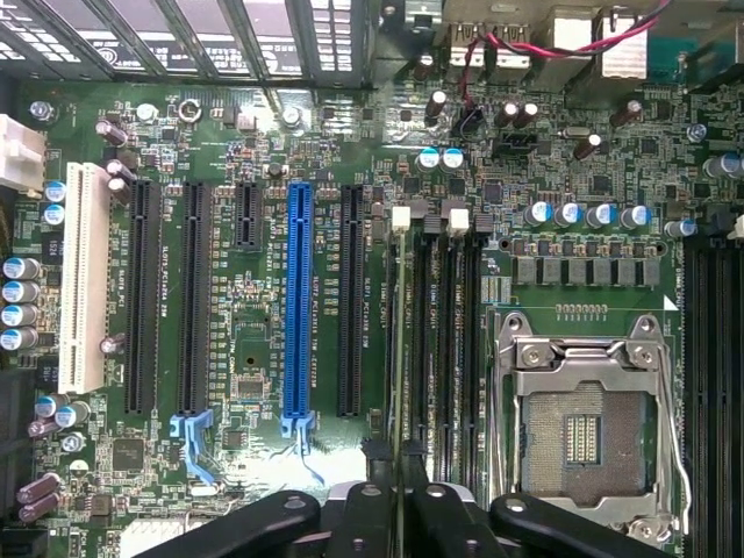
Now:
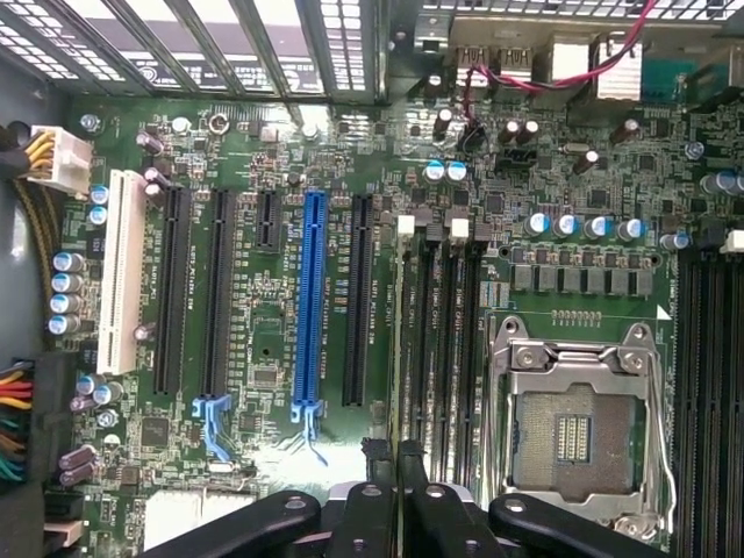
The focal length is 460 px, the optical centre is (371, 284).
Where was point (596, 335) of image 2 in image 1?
[603, 329]
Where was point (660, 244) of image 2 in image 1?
[665, 232]
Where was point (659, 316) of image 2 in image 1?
[666, 307]
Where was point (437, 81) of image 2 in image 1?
[429, 61]
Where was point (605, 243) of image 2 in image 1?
[608, 232]
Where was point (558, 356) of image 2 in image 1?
[565, 353]
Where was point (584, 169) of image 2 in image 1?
[585, 153]
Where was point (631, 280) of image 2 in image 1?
[638, 270]
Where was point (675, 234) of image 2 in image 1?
[681, 220]
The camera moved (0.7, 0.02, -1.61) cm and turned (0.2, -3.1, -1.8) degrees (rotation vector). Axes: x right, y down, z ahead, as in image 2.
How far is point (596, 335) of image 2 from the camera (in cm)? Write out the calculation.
In image 1: (603, 329)
Lens distortion: small
With the camera's turn undone = (603, 329) rotated by (-0.2, 3.1, 1.8) degrees = (634, 340)
Parallax in x = 634 - 596 = 38 px
Pixels from centre = 634 - 371 = 263 px
Depth = (focal length * move right - pixels from centre * move ahead) / parallax = (460 * 0.7 - 263 * (-1.61)) / 38 = (322 - (-423.43)) / 38 = 745.43 / 38 = 19.6 cm
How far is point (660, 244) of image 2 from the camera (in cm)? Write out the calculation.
In image 1: (665, 232)
Lens distortion: small
With the camera's turn undone = (665, 232) rotated by (-0.2, 3.1, 1.8) degrees = (703, 242)
Parallax in x = 703 - 660 = 43 px
Pixels from centre = 703 - 371 = 332 px
Depth = (focal length * move right - pixels from centre * move ahead) / parallax = (460 * 0.7 - 332 * (-1.61)) / 43 = (322 - (-534.52)) / 43 = 856.52 / 43 = 19.9 cm
